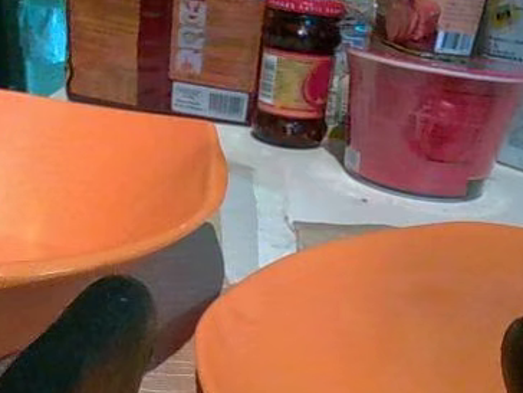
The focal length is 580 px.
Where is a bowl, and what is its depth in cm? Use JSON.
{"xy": [430, 120], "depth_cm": 36.4}
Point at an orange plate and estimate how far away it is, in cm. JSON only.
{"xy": [349, 373], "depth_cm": 18.8}
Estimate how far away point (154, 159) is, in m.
0.237
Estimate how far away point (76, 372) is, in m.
0.071
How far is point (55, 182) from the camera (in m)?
0.248
